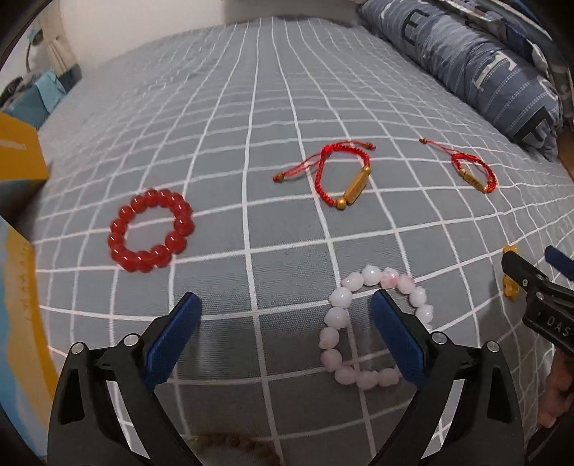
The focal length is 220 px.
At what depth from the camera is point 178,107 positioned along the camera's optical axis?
0.260 m

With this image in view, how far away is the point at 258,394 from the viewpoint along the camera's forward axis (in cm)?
9.2

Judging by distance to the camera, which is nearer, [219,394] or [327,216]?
[219,394]

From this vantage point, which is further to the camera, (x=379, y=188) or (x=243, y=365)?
(x=379, y=188)

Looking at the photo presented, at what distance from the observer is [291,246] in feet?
0.442

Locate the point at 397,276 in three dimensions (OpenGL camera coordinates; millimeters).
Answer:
(68, -25, -120)

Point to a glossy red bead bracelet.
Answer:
(150,231)

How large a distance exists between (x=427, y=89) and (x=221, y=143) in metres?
0.485

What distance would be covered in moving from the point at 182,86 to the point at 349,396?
49.5 cm

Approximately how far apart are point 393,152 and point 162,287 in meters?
0.225

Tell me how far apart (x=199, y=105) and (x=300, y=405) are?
13.51 inches

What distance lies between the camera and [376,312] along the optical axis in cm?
10.4

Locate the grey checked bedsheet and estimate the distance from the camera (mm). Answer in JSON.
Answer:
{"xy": [250, 107], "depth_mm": 240}

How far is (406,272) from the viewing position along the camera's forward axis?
12.6 cm

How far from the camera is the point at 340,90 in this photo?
0.924 feet

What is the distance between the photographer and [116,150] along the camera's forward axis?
0.209 meters

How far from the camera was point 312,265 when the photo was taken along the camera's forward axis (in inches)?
5.06

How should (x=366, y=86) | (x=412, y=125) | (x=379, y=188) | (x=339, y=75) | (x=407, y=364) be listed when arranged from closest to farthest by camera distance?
(x=407, y=364)
(x=379, y=188)
(x=412, y=125)
(x=366, y=86)
(x=339, y=75)

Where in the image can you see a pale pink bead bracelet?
(362, 329)

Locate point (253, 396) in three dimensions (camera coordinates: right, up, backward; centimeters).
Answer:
(-1.6, -8.4, -9.2)
